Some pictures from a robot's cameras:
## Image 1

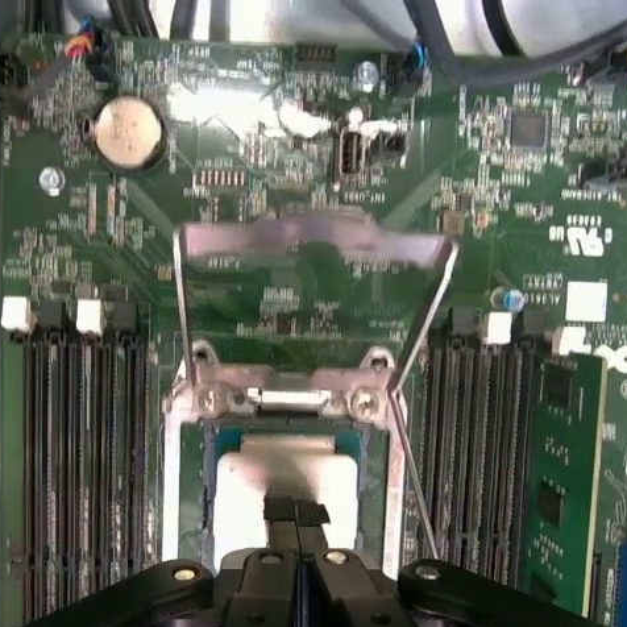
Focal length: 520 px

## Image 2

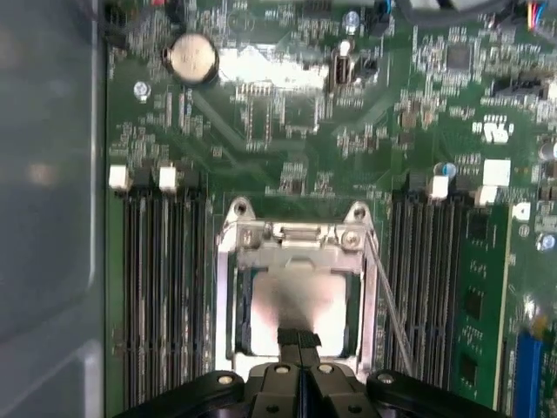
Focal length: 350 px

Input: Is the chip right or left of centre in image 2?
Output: right
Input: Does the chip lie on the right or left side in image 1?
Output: right
